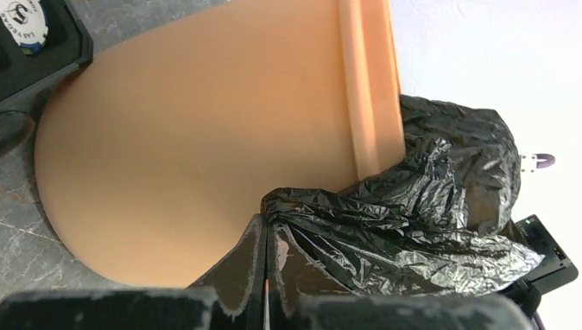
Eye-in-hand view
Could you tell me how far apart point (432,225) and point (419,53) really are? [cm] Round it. 53 cm
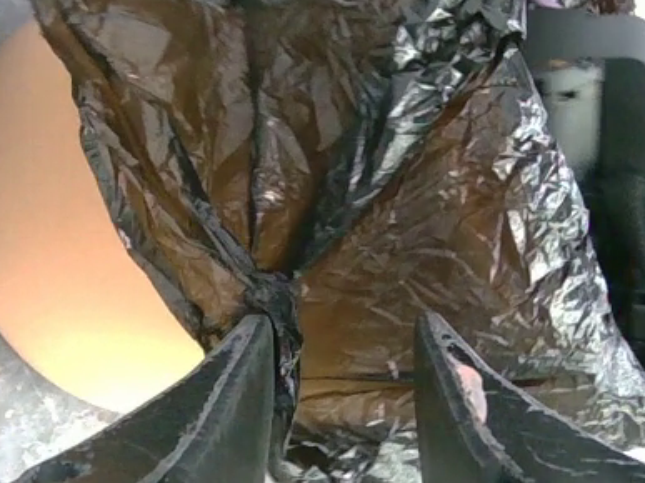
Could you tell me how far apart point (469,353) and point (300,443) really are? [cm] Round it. 9 cm
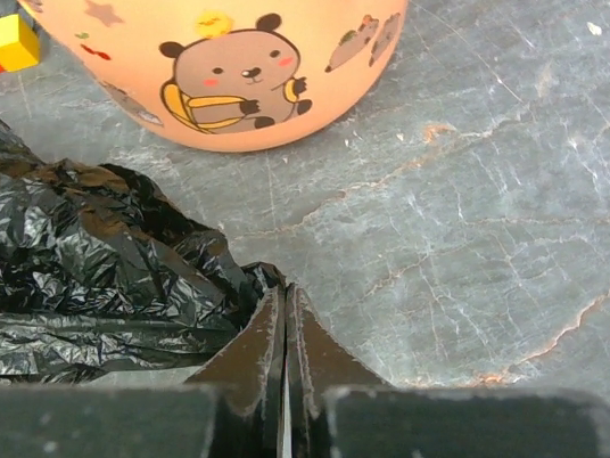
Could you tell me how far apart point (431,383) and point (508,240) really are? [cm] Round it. 9 cm
